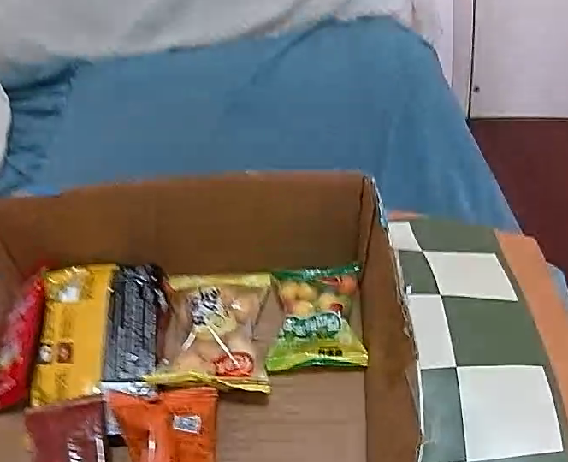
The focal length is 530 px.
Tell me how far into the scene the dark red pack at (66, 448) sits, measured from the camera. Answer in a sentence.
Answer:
As far as I can tell, the dark red pack at (66, 448) is 13.0 inches from the camera.
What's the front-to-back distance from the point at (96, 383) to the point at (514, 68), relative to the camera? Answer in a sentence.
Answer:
The distance from the camera to the point at (514, 68) exceeds that to the point at (96, 383) by 57.8 inches.
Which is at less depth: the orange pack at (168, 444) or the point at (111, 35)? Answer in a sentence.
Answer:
Of the orange pack at (168, 444) and the point at (111, 35), the camera is closer to the orange pack at (168, 444).
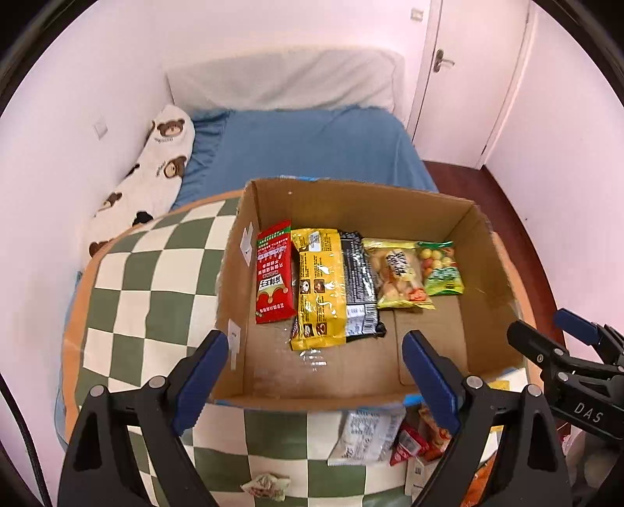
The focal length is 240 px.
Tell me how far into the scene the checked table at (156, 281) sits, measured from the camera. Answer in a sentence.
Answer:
As far as I can tell, the checked table at (156, 281) is 12.0 inches from the camera.
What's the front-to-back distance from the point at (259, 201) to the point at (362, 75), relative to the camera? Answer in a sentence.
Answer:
The distance from the camera to the point at (362, 75) exceeds that to the point at (259, 201) by 32.7 inches.
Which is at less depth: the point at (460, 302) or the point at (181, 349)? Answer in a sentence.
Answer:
Of the point at (460, 302) and the point at (181, 349), the camera is closer to the point at (181, 349).
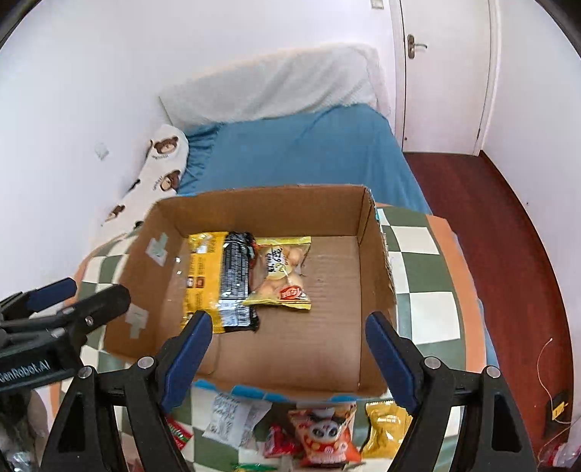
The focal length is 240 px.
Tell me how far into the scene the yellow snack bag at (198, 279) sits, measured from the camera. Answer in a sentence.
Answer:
As far as I can tell, the yellow snack bag at (198, 279) is 12.8 inches from the camera.
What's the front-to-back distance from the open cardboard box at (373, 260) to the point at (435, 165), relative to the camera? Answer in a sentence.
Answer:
The distance from the camera to the point at (435, 165) exceeds that to the open cardboard box at (373, 260) by 50.9 inches.
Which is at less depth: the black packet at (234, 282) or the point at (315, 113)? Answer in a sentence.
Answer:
Of the black packet at (234, 282) and the point at (315, 113), the camera is closer to the black packet at (234, 282).
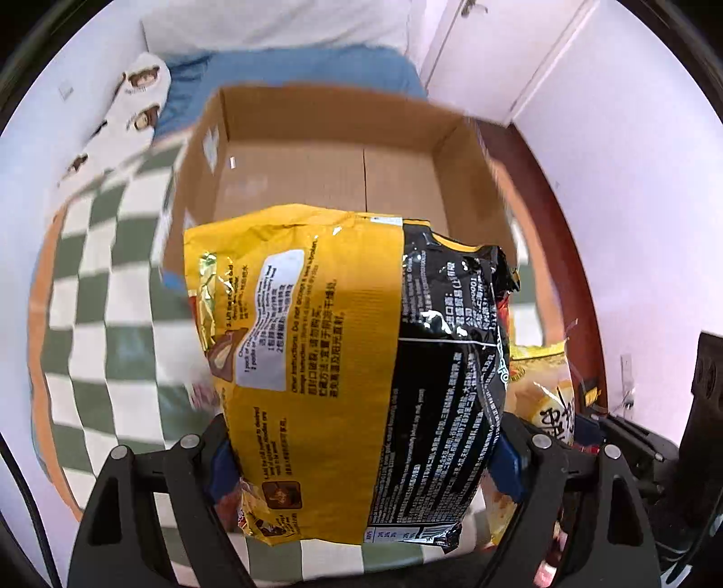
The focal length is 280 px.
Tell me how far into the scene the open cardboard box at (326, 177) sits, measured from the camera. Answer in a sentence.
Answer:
As far as I can tell, the open cardboard box at (326, 177) is 12.0 inches from the camera.
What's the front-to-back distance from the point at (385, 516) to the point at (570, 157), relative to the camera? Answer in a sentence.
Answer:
The distance from the camera to the point at (570, 157) exceeds that to the point at (385, 516) by 47.7 inches.
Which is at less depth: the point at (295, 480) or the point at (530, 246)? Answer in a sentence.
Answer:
Of the point at (295, 480) and the point at (530, 246), the camera is closer to the point at (295, 480).
